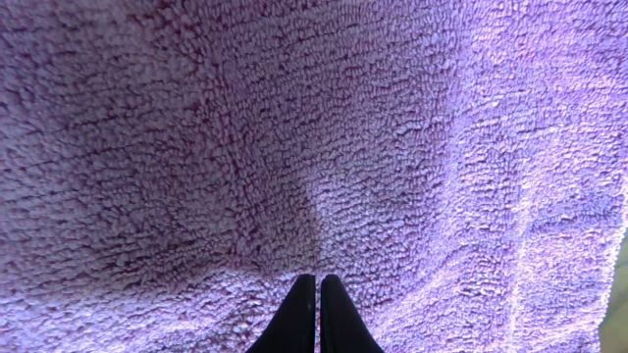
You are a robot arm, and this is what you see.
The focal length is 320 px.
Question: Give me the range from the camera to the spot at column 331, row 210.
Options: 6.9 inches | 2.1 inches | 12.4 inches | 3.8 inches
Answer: 3.8 inches

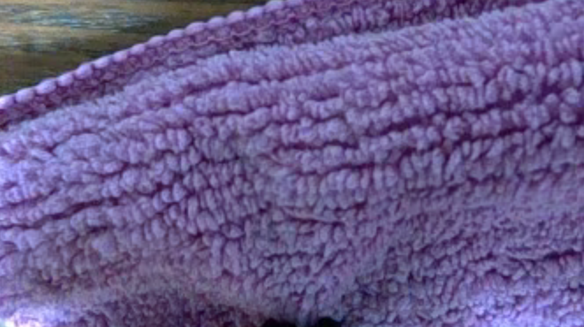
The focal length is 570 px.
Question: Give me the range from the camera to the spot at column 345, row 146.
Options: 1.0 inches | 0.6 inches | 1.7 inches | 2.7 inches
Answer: 2.7 inches

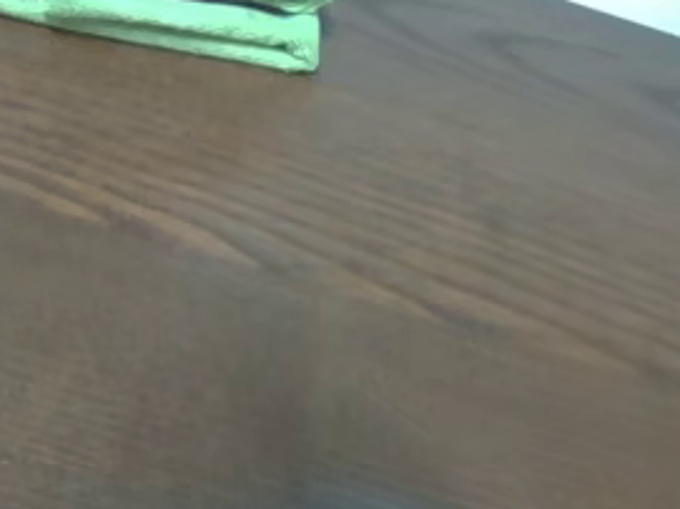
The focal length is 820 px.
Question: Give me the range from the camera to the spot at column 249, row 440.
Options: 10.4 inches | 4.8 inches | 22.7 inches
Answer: 10.4 inches

